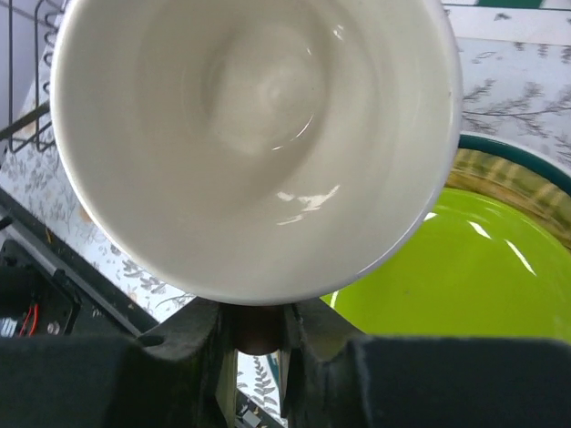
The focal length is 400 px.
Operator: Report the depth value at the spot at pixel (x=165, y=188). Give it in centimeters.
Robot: The spot at pixel (x=165, y=188) lies at roughly 9.8 centimeters from the camera.
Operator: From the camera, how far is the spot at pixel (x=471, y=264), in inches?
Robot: The depth of the spot at pixel (x=471, y=264) is 8.3 inches.
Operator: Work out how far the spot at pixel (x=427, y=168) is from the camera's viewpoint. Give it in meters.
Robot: From the viewpoint of this photo, the spot at pixel (x=427, y=168) is 0.083 meters away.
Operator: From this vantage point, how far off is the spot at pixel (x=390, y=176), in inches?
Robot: The camera is separated from the spot at pixel (x=390, y=176) by 3.5 inches.
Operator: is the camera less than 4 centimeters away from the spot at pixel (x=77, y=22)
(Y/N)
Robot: N
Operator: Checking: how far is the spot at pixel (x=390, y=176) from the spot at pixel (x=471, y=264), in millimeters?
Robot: Going straight from the spot at pixel (x=390, y=176) to the spot at pixel (x=471, y=264) covers 145 millimeters.
